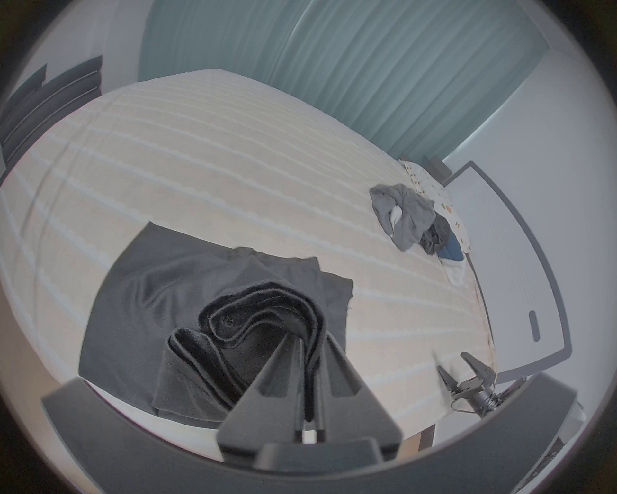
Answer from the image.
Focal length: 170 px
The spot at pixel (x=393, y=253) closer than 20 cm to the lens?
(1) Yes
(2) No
(2) No

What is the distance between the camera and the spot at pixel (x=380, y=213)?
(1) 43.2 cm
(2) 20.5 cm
(1) 43.2 cm

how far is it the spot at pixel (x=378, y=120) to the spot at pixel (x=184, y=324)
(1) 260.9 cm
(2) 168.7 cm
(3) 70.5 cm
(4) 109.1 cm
(2) 168.7 cm

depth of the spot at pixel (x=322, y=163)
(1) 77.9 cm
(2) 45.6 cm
(2) 45.6 cm

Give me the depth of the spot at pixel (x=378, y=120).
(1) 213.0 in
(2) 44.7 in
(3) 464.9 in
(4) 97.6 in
(2) 44.7 in

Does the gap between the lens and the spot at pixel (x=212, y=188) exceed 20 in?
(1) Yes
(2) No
(2) No

